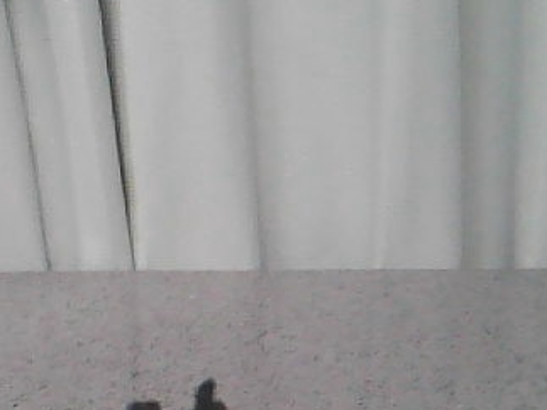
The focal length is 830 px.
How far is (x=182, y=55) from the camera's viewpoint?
633mm

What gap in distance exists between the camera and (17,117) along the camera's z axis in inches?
25.63

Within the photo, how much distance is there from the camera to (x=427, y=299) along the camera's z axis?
627 mm

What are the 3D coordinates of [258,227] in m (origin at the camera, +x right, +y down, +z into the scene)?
(-0.013, 0.019, 0.692)

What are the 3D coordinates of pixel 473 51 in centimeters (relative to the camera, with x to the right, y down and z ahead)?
(15.1, -11.7, 66.9)

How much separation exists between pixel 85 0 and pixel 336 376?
334mm

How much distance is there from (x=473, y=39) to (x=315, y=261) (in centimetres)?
21.3

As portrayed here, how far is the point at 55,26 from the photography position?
0.628 meters

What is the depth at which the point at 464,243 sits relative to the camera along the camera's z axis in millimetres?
698

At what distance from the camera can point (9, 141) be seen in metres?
0.651

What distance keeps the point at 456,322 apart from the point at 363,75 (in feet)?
0.650

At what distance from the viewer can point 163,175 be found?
661mm

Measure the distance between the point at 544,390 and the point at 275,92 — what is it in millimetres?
308

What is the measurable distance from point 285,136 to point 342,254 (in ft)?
0.358

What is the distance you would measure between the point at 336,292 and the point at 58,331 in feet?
0.691

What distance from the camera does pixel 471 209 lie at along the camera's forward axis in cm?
69.7

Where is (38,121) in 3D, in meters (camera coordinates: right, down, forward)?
(-0.189, -0.068, 0.658)

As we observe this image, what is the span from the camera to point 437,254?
69.0cm
